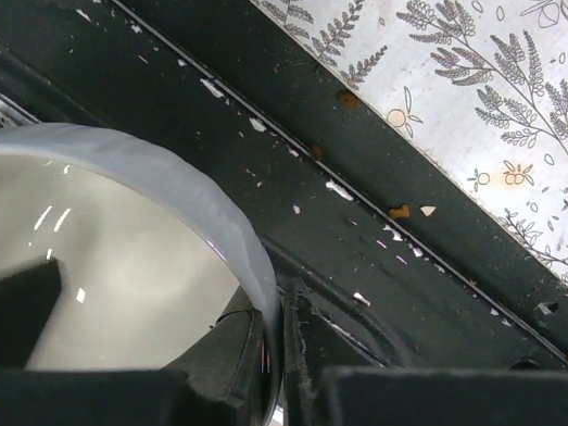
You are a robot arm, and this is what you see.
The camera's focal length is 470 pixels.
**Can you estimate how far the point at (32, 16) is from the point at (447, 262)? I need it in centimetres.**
22.2 centimetres

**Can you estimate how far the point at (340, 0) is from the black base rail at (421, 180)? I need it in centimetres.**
8.8 centimetres

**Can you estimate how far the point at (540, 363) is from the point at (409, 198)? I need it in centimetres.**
12.5 centimetres

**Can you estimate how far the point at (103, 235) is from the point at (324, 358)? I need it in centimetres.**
10.4 centimetres

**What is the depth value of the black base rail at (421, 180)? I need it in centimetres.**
22.5 centimetres

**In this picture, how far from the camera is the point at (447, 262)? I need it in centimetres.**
24.3 centimetres

